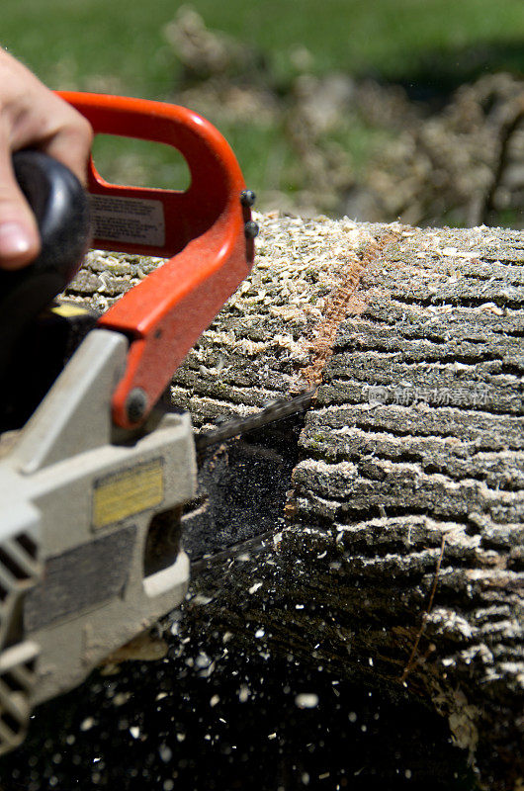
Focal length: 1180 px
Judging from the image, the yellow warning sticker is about 1.5 inches long.
